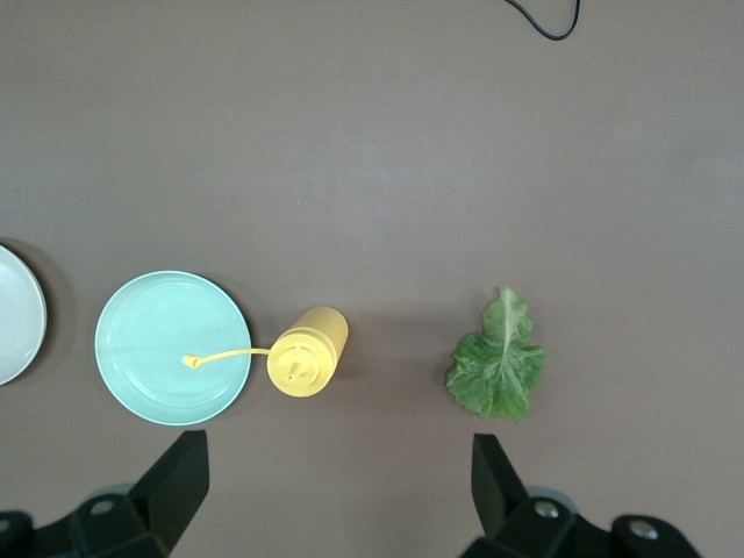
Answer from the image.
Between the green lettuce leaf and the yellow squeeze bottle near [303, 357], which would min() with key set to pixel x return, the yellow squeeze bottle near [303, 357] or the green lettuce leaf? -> the yellow squeeze bottle
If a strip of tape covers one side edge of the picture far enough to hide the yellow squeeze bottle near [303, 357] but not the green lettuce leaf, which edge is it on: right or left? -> left
